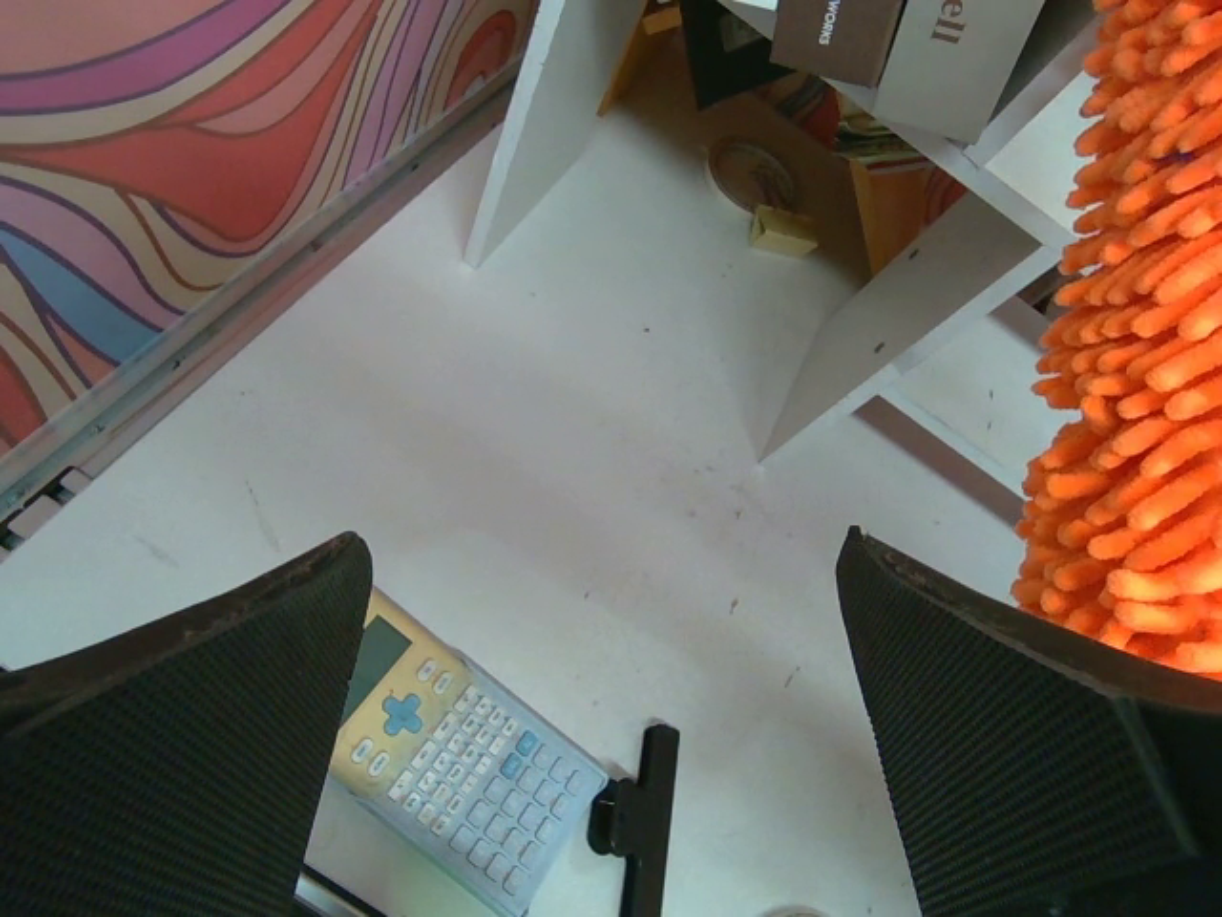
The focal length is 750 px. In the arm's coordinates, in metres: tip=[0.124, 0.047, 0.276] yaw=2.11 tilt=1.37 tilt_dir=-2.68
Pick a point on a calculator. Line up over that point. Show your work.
Calculator: at (443, 753)
Where the gripper would land: (415, 721)
Error right in the picture ≈ 0.015 m
Error up in the picture ≈ -0.014 m
Picture right, in the arm's axes = (cos(yaw), sin(yaw)) = (cos(2.11), sin(2.11)) = (-0.513, 0.858)
Picture up, in the arm's axes = (-sin(yaw), cos(yaw)) = (-0.858, -0.513)
Move = error right · picture right + error up · picture up = 0.015 · (-0.513, 0.858) + (-0.014) · (-0.858, -0.513) = (0.004, 0.020) m
New position = tip + move = (0.124, 0.047) + (0.004, 0.020) = (0.128, 0.067) m
Length of the move = √(0.004² + 0.020²) = 0.02040 m
Lined up to begin with (within 0.02 m)? 0.02040 ≥ 0.02, so no
